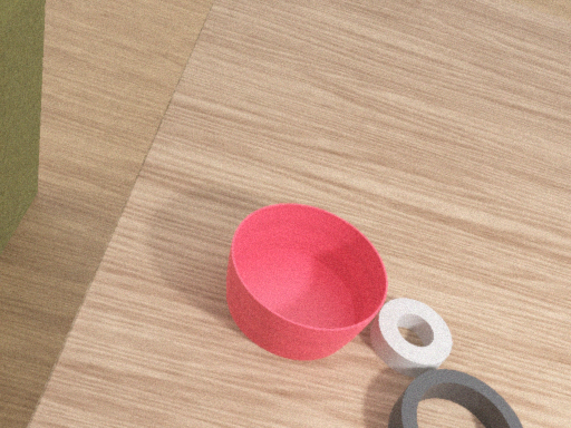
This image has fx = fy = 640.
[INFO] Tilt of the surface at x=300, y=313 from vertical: 90 degrees
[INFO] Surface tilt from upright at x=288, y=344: 10 degrees
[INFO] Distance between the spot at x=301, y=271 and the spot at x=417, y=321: 10.5 centimetres
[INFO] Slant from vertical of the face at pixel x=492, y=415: 0 degrees
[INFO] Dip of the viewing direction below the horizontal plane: 42 degrees
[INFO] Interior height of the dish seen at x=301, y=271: 4.9 centimetres
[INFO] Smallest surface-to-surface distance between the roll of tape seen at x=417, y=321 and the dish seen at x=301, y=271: 1.0 centimetres
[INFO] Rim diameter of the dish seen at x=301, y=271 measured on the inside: 12.2 centimetres
